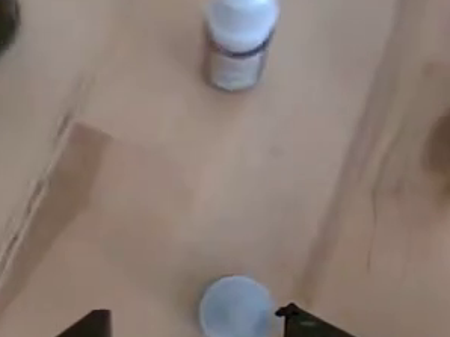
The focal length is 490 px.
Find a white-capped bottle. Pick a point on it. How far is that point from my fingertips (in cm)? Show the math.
Where the fingertips would meet: at (203, 328), depth ≈ 10.9 cm
White-capped bottle: at (243, 8), depth ≈ 11.3 cm
Ahead = object depth − fingertip depth = 11.3 − 10.9 = 0.4 cm
Right of the fingertips ≈ 1.0 cm
Down from the fingertips ≈ -7.3 cm
Straight-line distance = √(ahead² + right² + down²) = √(0.4² + 1.0² + (-7.3)²) = 7.4 cm
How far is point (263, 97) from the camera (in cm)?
15.1
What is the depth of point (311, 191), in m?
0.15
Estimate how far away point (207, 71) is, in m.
0.15
